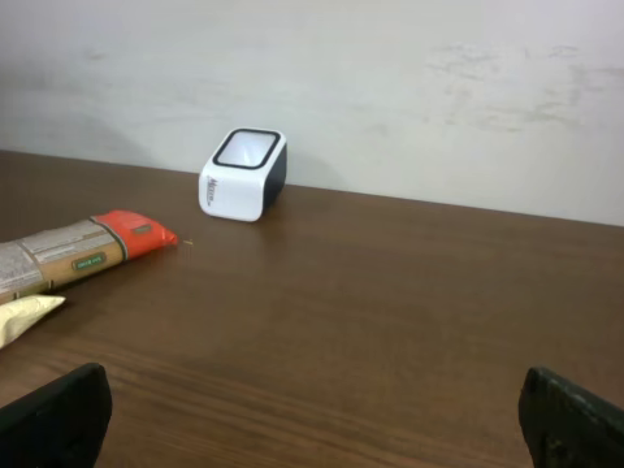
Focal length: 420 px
Can you tell me which is farther away, point (551, 381) or the scanner at (242, 172)? Answer: scanner at (242, 172)
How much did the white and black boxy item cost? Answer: Can't tell from the photo.
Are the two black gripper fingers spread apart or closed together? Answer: The two gripper fingers are spread apart.
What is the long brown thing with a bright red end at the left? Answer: It is a packet with printed labels on it.
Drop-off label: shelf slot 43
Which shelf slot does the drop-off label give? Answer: The label gives shelf slot 43.
